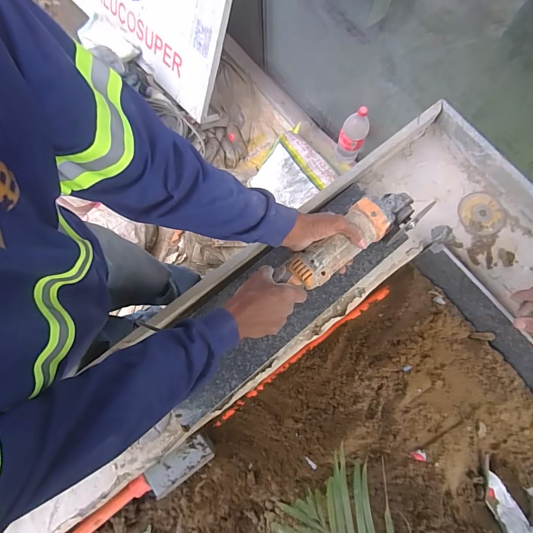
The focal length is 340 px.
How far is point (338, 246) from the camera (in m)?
0.540
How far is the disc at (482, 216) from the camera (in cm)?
66.3
